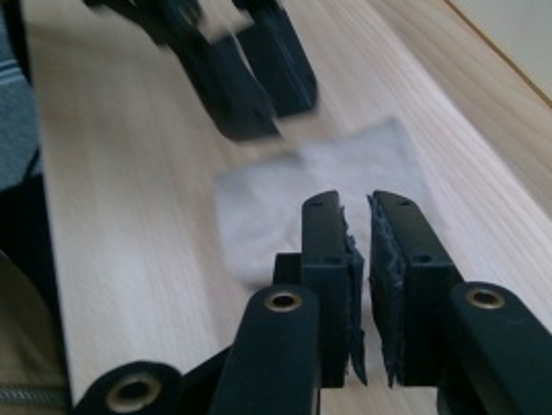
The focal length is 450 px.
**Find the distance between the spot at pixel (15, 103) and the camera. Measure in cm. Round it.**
115

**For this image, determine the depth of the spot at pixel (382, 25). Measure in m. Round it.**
0.26

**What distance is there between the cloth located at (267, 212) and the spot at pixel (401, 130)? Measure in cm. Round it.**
8

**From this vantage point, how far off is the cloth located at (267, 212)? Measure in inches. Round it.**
8

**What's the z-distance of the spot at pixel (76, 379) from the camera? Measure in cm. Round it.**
17

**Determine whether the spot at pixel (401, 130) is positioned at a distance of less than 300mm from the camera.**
yep

